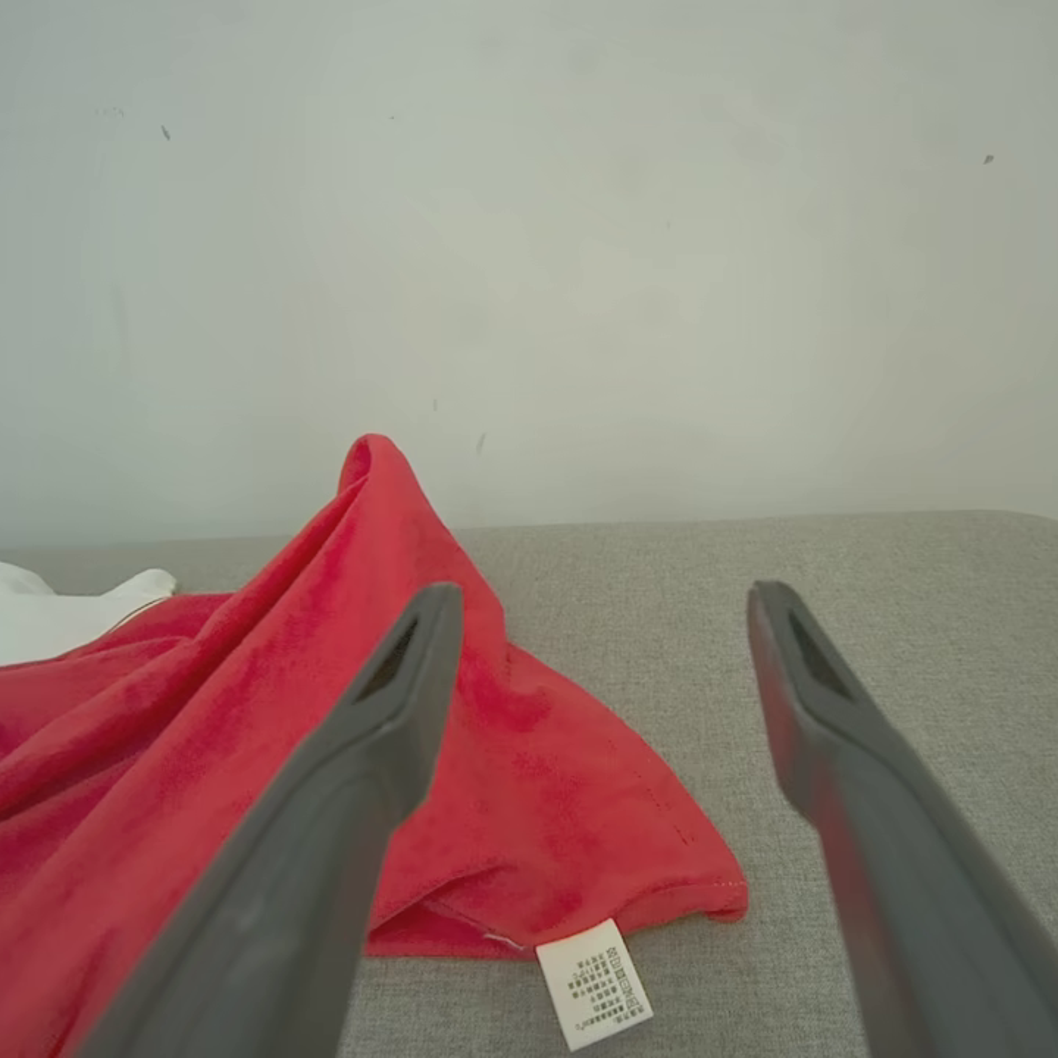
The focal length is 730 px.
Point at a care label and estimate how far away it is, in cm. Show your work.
Location: (600, 997)
Edge pixels: (553, 999), (632, 968)
Span in pixels = sqrt((632 - 553)**2 + (999 - 968)**2) = 85 px
True span ~ 2.4 cm
Depth = focal length * true span / span in pixels = 730 * 2.4 / 85 = 20.6 cm
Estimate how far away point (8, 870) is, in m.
0.24
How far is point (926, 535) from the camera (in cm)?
45.2
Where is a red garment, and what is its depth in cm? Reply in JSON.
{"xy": [96, 754], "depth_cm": 26.9}
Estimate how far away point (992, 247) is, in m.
0.52
